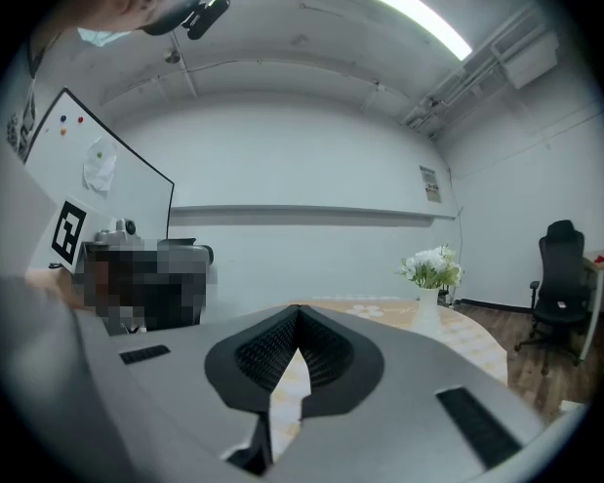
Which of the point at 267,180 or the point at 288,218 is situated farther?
the point at 288,218

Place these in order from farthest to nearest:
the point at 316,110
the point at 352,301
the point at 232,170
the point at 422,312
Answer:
1. the point at 316,110
2. the point at 232,170
3. the point at 352,301
4. the point at 422,312

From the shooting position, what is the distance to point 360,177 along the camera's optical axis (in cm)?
139.6

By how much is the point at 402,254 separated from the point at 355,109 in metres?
1.96

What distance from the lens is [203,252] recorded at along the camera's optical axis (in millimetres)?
134

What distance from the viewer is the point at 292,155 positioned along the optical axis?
1.32 m

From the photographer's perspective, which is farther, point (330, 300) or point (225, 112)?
point (225, 112)

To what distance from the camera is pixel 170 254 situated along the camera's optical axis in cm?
10.7

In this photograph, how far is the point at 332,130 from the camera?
4.606 feet

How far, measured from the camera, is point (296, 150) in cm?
133.1

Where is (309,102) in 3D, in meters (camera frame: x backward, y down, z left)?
(-1.405, -1.709, -0.092)

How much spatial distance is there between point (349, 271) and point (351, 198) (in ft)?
2.43

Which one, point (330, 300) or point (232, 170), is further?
point (232, 170)

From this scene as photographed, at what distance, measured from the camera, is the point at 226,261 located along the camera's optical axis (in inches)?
53.13

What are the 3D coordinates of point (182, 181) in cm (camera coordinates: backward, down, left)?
(-117.2, -58.3, 118.6)

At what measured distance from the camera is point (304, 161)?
4.376 feet

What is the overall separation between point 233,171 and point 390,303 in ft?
5.26

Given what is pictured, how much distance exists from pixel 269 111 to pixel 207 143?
0.79 m

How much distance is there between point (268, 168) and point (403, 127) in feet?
6.88

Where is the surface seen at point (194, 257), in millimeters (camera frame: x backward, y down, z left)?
(-126, 16, 105)

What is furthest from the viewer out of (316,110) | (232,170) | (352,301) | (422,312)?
(316,110)

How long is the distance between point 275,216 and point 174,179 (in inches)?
45.12

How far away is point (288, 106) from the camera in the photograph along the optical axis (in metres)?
1.36
